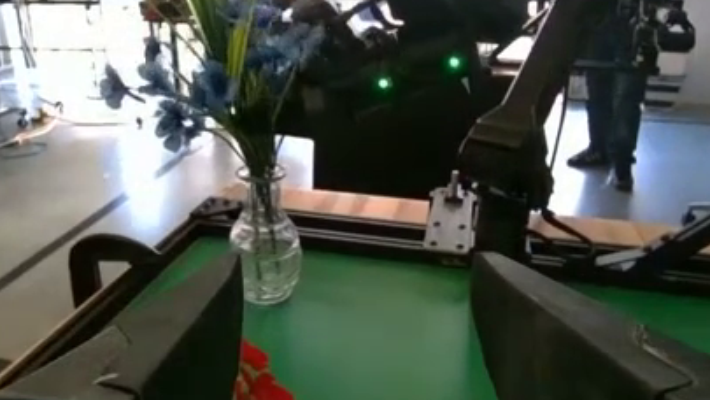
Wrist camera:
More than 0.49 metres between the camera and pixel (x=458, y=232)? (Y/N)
Y
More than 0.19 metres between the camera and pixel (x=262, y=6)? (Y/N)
Y
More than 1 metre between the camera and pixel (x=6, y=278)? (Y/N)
Y
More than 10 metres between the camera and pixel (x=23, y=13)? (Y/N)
N
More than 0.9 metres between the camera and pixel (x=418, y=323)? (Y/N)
N
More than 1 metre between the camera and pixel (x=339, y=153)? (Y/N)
Y
